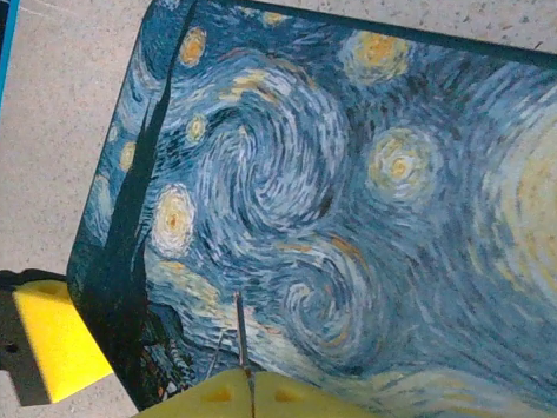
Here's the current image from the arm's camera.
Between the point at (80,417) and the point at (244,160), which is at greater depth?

That would be the point at (80,417).

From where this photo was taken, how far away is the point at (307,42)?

Approximately 112 millimetres.

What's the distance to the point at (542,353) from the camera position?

It's 72 millimetres away.

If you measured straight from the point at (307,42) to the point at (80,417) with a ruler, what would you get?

The distance is about 318 millimetres.

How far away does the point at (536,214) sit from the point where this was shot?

Estimated at 75 millimetres.

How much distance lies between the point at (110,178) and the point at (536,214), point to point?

About 143 millimetres apart.

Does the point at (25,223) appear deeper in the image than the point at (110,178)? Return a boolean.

True

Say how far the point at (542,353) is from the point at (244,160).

Roughly 79 millimetres.

